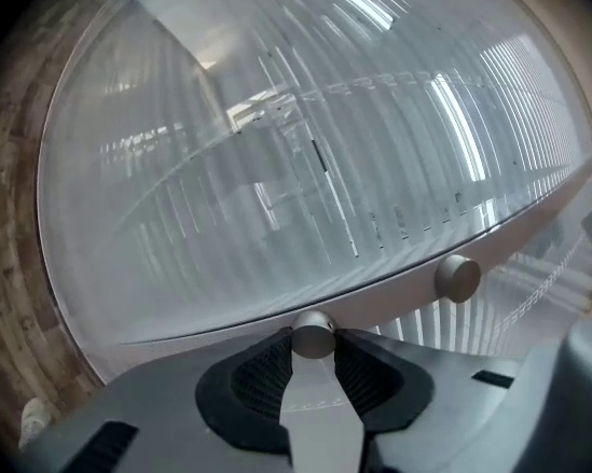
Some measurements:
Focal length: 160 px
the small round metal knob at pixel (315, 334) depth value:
8.8 centimetres.
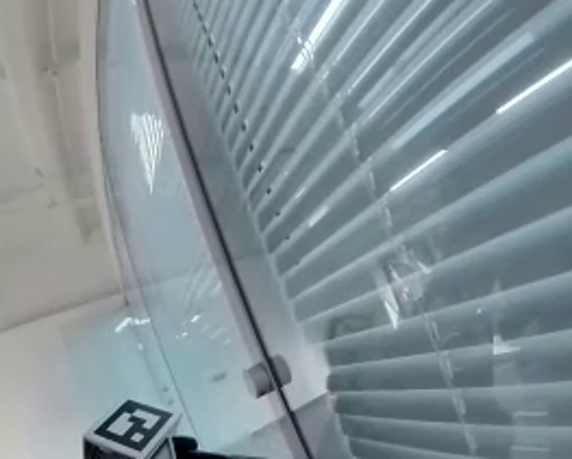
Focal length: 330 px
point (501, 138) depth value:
11.3 centimetres.
